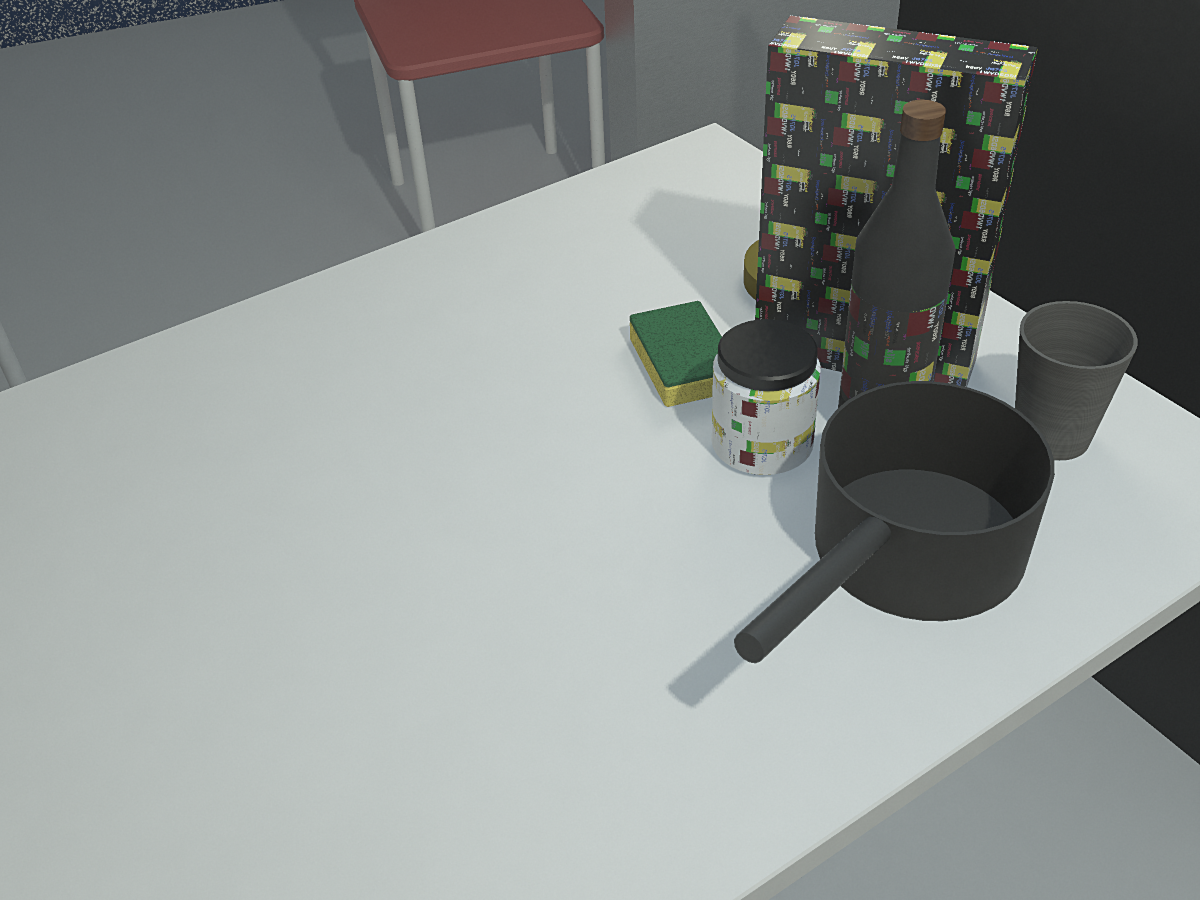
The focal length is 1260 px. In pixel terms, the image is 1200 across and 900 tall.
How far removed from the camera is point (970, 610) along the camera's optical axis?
93.5 centimetres

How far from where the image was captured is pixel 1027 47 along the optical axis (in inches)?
37.81

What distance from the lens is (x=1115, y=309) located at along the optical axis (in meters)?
1.518

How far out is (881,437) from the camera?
1.029 meters

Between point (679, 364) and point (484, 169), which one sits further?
point (484, 169)

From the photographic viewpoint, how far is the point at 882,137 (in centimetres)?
99.5

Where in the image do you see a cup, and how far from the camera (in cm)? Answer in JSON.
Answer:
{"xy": [1065, 387], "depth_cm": 99.8}

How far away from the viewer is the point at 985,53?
0.956 meters

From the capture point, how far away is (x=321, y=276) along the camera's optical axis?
4.321 ft

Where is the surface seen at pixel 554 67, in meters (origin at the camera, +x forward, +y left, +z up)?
(3.394, 0.123, 1.032)

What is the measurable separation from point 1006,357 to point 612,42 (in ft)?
4.896

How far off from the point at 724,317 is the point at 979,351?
24.2cm

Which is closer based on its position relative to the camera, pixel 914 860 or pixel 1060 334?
pixel 1060 334

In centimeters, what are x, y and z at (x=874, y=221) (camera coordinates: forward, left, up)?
(96.1, -21.0, 17.5)

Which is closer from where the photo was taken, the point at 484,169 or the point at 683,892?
the point at 683,892

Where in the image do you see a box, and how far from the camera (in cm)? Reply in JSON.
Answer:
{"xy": [852, 162], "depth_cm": 102.0}

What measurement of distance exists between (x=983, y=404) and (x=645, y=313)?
13.49 inches

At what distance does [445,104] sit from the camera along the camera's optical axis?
10.701 ft

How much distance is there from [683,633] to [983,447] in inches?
11.44
